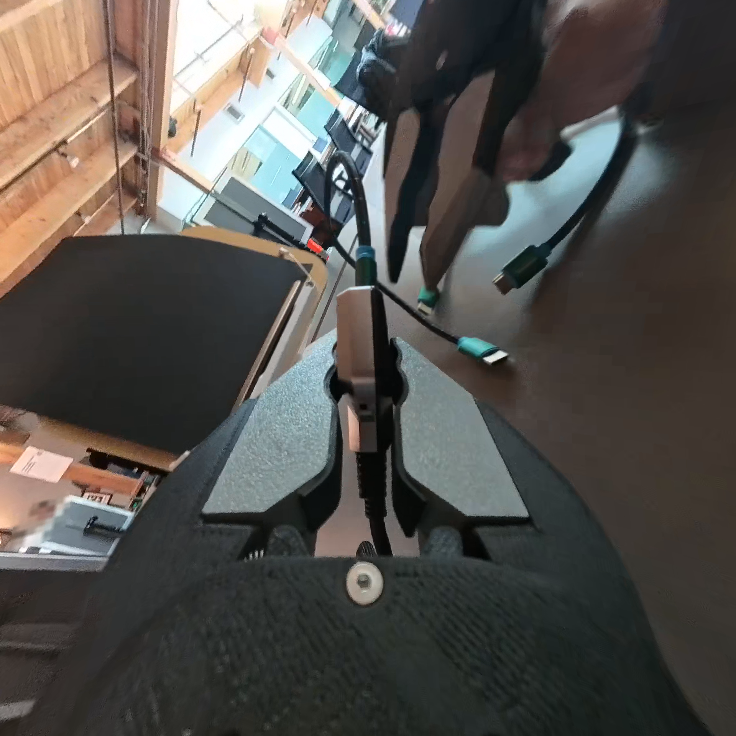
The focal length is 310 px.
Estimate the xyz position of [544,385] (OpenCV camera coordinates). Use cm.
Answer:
(10.4, 1.0, 18.2)

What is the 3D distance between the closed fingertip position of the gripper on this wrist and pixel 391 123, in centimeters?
15.1

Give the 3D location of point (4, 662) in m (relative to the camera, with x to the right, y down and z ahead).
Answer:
(-0.595, 0.482, 0.505)

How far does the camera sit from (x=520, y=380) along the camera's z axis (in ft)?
0.645

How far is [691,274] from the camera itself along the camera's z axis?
5.86 inches

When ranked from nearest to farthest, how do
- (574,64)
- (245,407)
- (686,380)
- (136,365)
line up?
1. (245,407)
2. (686,380)
3. (574,64)
4. (136,365)

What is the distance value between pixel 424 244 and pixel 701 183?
0.150 metres

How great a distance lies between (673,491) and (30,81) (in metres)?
5.487

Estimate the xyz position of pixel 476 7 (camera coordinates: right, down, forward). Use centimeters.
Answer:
(5.1, -17.1, 14.6)

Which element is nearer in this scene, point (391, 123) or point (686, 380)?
point (686, 380)

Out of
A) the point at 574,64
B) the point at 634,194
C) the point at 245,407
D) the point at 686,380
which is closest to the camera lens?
the point at 245,407

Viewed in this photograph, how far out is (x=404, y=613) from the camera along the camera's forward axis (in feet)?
0.152

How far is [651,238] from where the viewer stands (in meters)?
0.173

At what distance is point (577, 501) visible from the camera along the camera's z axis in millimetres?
66

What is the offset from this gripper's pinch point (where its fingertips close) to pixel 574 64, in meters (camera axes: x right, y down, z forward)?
(0.113, -0.151, 0.016)

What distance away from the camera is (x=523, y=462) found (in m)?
0.075

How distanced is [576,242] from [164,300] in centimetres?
45.0

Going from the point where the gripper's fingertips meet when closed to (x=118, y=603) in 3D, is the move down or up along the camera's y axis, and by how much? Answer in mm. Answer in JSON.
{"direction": "down", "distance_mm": 54}

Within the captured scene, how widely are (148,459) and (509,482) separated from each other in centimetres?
35.9

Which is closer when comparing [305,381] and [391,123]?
[305,381]

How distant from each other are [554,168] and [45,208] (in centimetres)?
625.4

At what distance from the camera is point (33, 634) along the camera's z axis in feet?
1.716

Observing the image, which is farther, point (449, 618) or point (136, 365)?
point (136, 365)

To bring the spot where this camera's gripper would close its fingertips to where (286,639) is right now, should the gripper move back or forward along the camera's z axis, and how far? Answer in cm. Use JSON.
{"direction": "back", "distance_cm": 10.8}

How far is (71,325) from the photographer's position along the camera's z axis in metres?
0.393

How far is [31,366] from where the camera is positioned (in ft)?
1.185

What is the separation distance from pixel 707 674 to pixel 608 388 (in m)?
0.104
